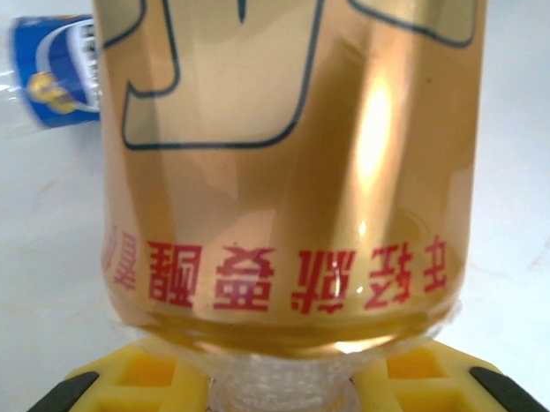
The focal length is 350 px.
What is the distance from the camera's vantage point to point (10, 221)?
0.194 m

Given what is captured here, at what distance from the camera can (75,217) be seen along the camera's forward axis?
198 millimetres

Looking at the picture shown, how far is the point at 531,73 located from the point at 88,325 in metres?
0.355

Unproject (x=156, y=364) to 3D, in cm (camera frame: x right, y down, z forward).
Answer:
(-2.3, 3.1, 6.7)

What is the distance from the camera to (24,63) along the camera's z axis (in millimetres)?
167

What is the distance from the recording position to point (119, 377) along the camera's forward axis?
6.2 centimetres

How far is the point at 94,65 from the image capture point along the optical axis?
17.3 cm

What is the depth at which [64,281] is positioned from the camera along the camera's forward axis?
18.7 centimetres

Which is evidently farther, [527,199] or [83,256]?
[527,199]

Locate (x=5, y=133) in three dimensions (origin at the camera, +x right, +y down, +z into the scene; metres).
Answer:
(-0.163, -0.044, 0.210)

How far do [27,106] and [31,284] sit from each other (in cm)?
9.3

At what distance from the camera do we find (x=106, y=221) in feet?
0.645

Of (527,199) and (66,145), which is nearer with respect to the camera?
(66,145)

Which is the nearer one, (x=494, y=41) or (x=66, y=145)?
(x=66, y=145)

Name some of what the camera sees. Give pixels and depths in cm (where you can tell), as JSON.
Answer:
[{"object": "blue-labelled bottle", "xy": [52, 81], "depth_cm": 17.0}, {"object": "red-and-gold plastic bottle", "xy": [286, 161]}]

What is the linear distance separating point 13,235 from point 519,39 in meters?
0.389

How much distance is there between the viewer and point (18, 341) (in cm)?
17.5

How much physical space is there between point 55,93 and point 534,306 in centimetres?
29.4
